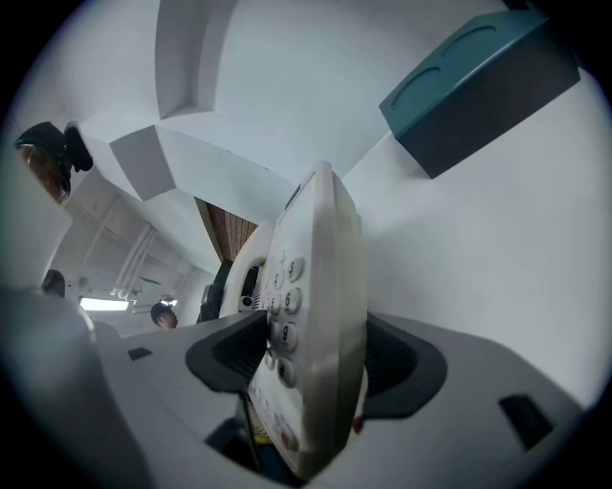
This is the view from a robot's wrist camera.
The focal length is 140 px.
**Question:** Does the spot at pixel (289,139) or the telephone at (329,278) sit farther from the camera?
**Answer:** the spot at pixel (289,139)

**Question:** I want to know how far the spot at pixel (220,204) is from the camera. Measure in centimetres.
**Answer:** roughly 65.4 centimetres

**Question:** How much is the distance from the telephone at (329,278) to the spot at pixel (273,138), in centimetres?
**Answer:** roughly 41.2 centimetres

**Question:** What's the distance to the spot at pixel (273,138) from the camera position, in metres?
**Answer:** roughly 0.336 metres

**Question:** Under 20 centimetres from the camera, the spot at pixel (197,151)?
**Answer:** no

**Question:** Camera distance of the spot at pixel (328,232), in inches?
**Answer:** roughly 3.3 inches

